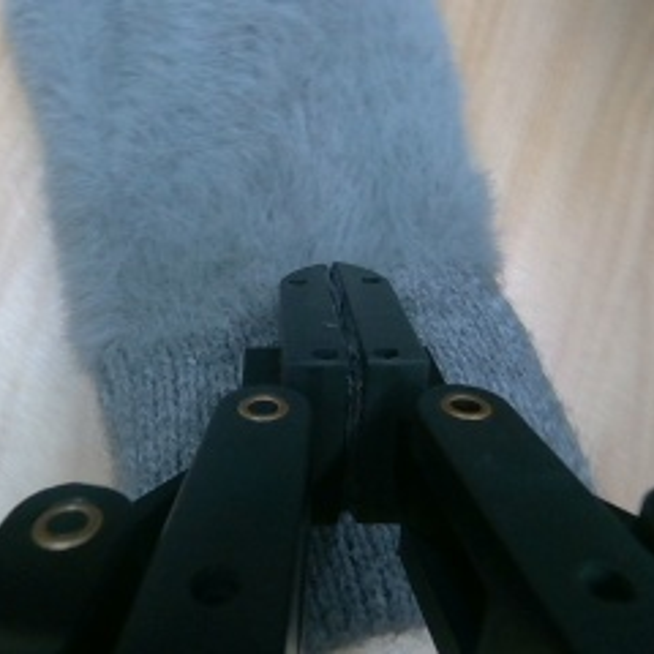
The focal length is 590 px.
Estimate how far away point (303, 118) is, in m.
0.14
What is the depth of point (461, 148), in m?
0.15
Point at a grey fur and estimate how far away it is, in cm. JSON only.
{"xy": [252, 118], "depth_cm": 14.2}
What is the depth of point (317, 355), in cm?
8.7
